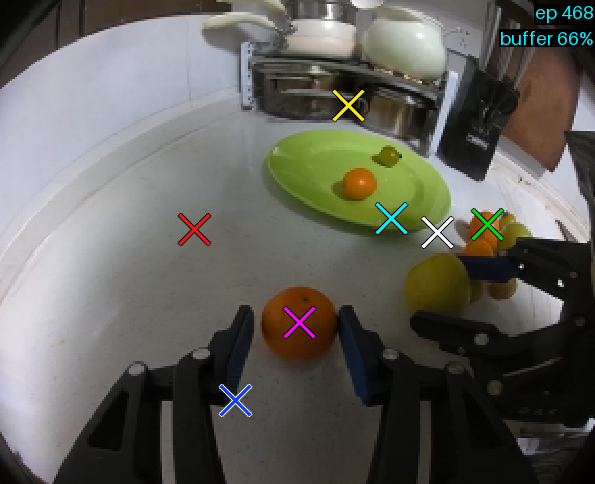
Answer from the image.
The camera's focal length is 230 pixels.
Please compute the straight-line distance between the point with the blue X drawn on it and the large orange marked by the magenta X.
6.3 cm.
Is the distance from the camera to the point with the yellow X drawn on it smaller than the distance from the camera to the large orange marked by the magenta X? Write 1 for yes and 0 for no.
0
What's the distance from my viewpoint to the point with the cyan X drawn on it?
19.1 cm.
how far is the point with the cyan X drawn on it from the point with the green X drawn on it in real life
11.3 cm.
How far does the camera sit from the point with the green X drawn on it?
17.3 cm.
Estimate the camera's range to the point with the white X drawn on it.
20.8 cm.
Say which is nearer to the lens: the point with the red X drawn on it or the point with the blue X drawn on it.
The point with the blue X drawn on it.
